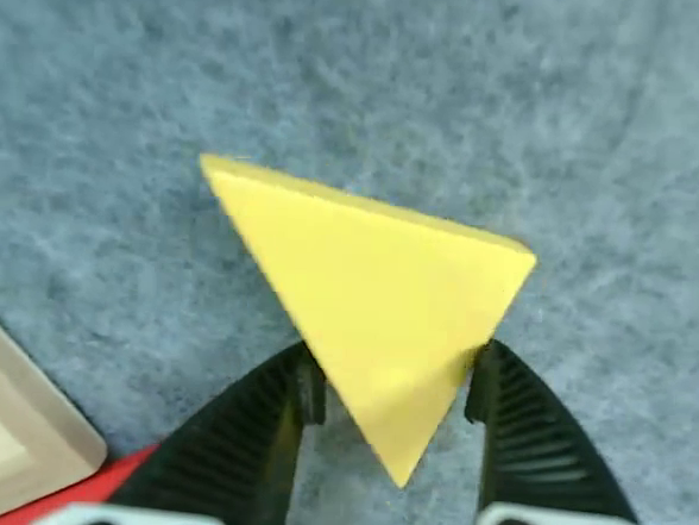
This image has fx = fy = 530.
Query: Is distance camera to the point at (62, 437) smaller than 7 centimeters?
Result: no
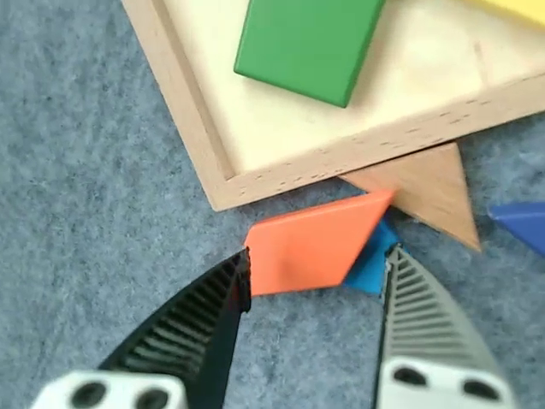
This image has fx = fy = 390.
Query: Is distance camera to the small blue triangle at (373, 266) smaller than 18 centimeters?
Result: yes
